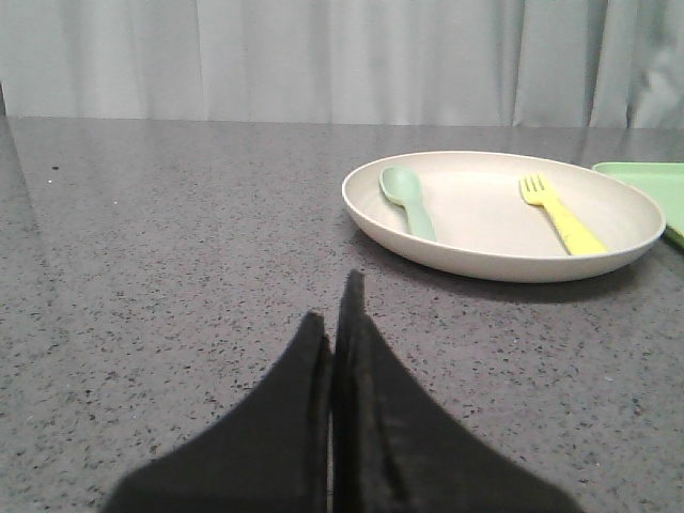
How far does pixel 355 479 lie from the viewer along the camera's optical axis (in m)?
0.076

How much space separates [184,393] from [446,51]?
610 millimetres

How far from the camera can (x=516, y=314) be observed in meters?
0.293

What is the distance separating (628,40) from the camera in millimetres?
699

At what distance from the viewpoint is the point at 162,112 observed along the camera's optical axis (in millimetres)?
747

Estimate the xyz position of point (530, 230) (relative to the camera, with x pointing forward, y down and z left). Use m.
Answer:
(0.395, -0.002, -0.141)

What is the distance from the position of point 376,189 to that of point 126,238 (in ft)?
0.647

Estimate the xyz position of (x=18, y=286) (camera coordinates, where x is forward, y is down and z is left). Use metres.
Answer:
(0.313, 0.032, 0.192)

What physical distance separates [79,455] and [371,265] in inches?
7.78

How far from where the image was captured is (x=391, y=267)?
1.129ft

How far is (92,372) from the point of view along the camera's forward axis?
242 mm

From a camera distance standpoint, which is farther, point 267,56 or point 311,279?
point 267,56

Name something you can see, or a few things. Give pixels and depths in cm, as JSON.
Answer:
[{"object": "plate", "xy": [501, 262], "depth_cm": 29.6}]

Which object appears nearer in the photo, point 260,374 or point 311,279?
point 260,374

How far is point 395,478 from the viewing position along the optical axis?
0.063m

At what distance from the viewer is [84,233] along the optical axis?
15.19 inches

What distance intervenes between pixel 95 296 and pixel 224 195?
18.3 cm

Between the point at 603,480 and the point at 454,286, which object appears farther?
the point at 454,286
